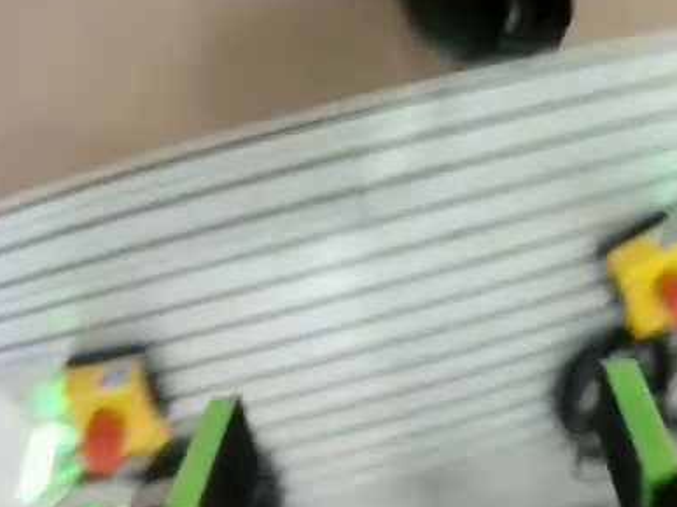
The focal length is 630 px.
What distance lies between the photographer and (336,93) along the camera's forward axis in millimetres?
317

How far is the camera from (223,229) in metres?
0.502

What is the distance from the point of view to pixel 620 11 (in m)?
0.306

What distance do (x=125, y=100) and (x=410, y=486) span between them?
530mm

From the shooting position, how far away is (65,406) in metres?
0.500

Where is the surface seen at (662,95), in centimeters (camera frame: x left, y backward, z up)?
(-27.1, -47.5, 13.3)

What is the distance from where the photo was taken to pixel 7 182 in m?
0.321

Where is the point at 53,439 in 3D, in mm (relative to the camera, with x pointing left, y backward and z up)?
(272, -543, -176)

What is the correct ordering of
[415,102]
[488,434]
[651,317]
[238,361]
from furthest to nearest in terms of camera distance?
[488,434], [238,361], [651,317], [415,102]

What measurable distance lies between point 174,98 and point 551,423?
1.739ft

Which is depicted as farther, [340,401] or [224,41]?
[340,401]

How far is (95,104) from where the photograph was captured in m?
0.306

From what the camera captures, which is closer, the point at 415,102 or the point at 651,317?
the point at 415,102

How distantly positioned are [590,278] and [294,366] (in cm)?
28.5

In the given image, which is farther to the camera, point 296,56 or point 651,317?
point 651,317

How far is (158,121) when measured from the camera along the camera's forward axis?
315 millimetres

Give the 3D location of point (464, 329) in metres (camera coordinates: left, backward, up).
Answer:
(-0.115, -0.573, -0.071)

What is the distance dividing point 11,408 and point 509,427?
503mm

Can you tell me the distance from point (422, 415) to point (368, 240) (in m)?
0.209

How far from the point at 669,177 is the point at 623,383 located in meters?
0.470

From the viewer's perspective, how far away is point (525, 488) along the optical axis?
0.695 meters

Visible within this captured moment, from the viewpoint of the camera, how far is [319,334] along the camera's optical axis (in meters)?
0.560

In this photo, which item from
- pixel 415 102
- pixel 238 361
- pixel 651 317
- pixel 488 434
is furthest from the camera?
pixel 488 434
